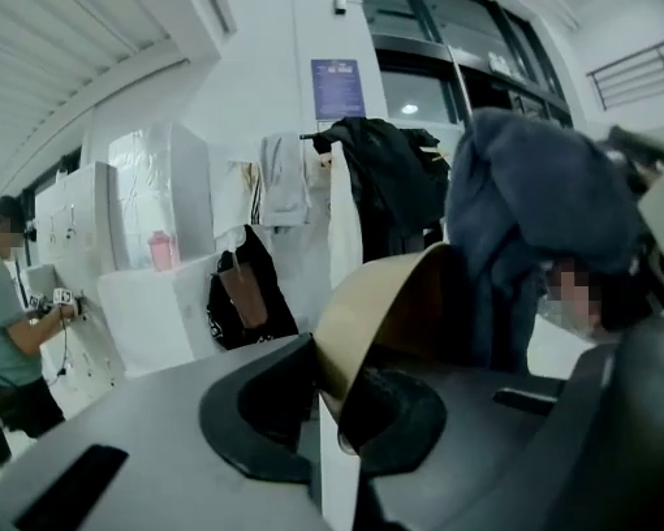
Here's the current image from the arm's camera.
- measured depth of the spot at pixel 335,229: 69.8 cm
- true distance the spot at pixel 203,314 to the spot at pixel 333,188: 76.8 cm
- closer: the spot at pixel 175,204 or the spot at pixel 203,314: the spot at pixel 175,204
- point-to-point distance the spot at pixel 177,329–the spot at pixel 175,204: 51.1 cm
